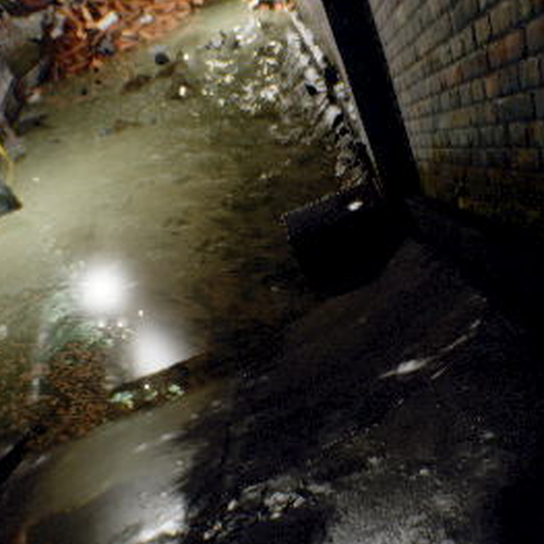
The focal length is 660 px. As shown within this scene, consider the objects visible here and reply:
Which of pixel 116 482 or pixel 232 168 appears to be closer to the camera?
pixel 116 482

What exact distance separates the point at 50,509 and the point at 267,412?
1270 mm

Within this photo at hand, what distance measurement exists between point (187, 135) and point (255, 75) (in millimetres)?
1258

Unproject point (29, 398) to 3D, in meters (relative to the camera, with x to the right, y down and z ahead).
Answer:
(-1.91, 1.03, 5.59)

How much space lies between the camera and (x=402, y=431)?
2.21m

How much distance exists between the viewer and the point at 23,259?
7375 mm

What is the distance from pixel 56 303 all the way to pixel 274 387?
3.72m

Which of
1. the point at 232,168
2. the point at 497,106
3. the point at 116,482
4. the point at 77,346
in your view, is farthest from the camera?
the point at 232,168

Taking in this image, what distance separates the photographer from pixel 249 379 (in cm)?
383

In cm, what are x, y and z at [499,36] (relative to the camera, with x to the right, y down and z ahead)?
(66, -67, 184)

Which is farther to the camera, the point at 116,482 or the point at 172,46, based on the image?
the point at 172,46

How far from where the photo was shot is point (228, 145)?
7904 mm

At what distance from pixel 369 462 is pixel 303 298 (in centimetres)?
304

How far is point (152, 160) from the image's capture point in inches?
325

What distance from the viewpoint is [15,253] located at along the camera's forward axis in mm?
7492

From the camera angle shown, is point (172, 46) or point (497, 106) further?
point (172, 46)

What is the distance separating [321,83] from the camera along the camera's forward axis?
741 cm

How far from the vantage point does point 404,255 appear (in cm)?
401

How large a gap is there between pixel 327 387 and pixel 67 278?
176 inches

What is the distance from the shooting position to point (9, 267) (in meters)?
7.27

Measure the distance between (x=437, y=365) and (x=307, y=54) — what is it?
653cm

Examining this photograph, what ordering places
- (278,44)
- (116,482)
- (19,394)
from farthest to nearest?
1. (278,44)
2. (19,394)
3. (116,482)

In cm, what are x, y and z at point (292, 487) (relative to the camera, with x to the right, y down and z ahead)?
(8, 77, 234)
